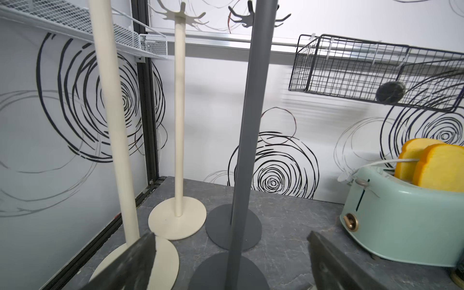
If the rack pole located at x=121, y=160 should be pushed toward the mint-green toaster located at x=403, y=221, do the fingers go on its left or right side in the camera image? left
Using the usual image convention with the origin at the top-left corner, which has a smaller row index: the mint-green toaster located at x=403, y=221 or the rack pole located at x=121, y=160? the rack pole
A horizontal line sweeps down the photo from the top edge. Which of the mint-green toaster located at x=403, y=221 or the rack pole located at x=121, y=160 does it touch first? the rack pole
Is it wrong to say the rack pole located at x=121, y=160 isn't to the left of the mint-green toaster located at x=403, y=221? yes
